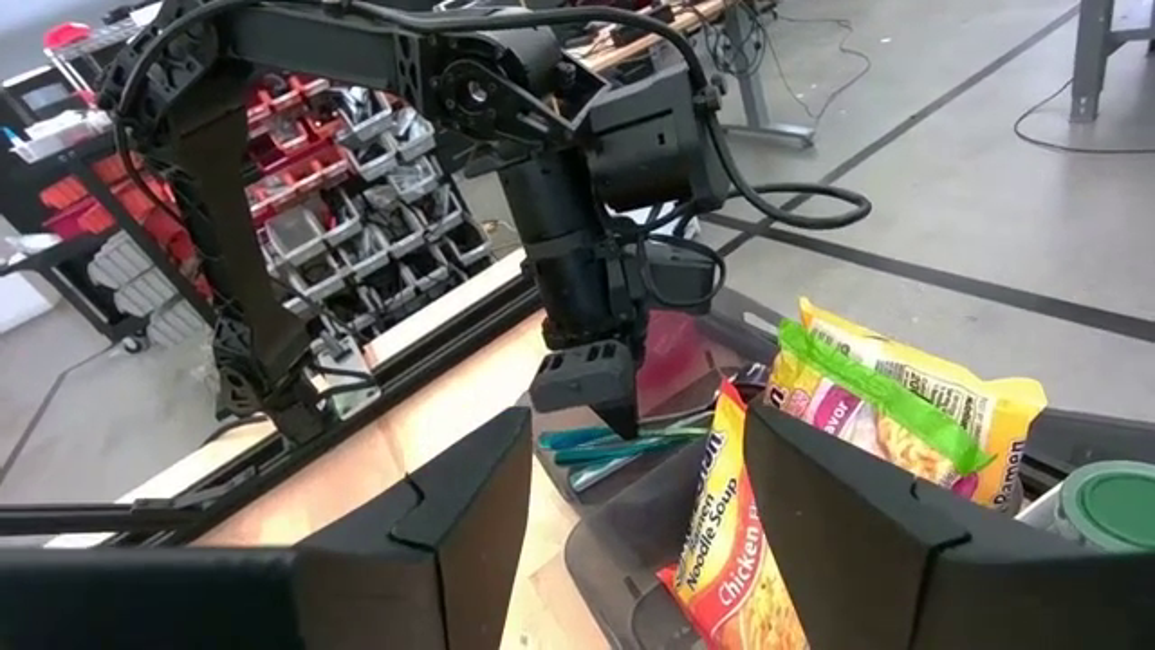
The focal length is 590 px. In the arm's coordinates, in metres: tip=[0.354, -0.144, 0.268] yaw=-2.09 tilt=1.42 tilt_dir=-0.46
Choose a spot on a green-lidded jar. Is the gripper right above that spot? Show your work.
Green-lidded jar: at (1105, 515)
Going straight down, the gripper lands: below the picture
Offset right in the picture ≈ 0.132 m
Offset up in the picture ≈ 0.063 m
Picture right, in the arm's axes = (cos(yaw), sin(yaw)) = (cos(-2.09), sin(-2.09)) = (-0.496, -0.868)
Picture up, in the arm's axes = (-sin(yaw), cos(yaw)) = (0.868, -0.496)
Move = offset right × picture right + offset up × picture up = 0.132 × (-0.496, -0.868) + 0.063 × (0.868, -0.496) = (-0.011, -0.146) m
Target = tip + move = (0.354, -0.144) + (-0.011, -0.146) = (0.343, -0.290) m
Distance to move = √((-0.011)² + (-0.146)²) = 0.146 m
Lined up (within 0.02 m)? 0.146 ≥ 0.02, so no
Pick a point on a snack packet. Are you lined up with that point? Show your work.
Snack packet: at (997, 407)
Going straight down, the gripper lands: below the picture
Offset right in the picture ≈ 0.121 m
Offset up in the picture ≈ 0.105 m
Picture right, in the arm's axes = (cos(yaw), sin(yaw)) = (cos(-2.09), sin(-2.09)) = (-0.496, -0.868)
Picture up, in the arm's axes = (-sin(yaw), cos(yaw)) = (0.868, -0.496)
Move = offset right × picture right + offset up × picture up = 0.121 × (-0.496, -0.868) + 0.105 × (0.868, -0.496) = (0.031, -0.157) m
Target = tip + move = (0.354, -0.144) + (0.031, -0.157) = (0.385, -0.301) m
Distance to move = √(0.031² + (-0.157)²) = 0.160 m
Lined up (within 0.02 m)? 0.160 ≥ 0.02, so no
